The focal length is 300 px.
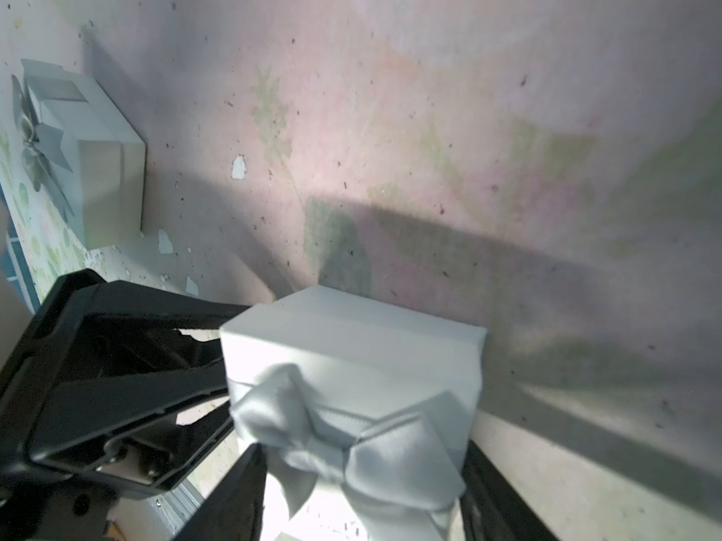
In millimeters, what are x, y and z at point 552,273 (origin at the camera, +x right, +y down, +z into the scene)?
(53, 1, 86)

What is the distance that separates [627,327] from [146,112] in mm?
237

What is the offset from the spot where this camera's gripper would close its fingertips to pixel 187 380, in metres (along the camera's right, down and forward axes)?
(-0.062, -0.016, 0.016)

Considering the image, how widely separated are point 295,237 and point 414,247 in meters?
0.056

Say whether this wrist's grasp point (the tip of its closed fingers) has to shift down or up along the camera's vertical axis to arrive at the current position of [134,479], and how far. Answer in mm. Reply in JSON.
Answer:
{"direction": "down", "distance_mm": 24}

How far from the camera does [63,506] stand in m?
0.102

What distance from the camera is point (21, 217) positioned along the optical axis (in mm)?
413

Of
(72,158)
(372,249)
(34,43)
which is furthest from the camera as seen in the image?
(34,43)

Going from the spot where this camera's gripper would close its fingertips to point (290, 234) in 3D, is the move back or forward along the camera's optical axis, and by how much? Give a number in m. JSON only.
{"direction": "forward", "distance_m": 0.043}

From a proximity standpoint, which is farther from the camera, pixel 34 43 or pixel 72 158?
pixel 34 43

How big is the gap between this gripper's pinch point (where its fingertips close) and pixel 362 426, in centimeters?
2.1

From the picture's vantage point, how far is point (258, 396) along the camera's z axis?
8.2cm

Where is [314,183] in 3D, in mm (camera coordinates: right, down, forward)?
(-19, -32, 123)

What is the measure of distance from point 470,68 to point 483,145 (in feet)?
0.063

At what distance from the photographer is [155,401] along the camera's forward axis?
10.2cm

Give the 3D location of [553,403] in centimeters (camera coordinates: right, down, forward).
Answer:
(5.9, 3.8, 9.4)

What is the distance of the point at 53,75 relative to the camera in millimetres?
179

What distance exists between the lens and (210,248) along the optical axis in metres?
0.175

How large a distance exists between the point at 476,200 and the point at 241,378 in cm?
8.6

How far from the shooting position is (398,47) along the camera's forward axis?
0.094 metres

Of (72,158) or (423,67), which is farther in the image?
(72,158)

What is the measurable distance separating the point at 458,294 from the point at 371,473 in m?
0.057

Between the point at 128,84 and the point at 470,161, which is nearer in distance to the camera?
the point at 470,161

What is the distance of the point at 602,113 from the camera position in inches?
2.89

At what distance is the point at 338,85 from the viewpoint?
10.8 cm

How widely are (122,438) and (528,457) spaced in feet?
0.461

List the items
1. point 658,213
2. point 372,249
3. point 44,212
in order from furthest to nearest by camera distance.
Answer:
point 44,212 → point 372,249 → point 658,213
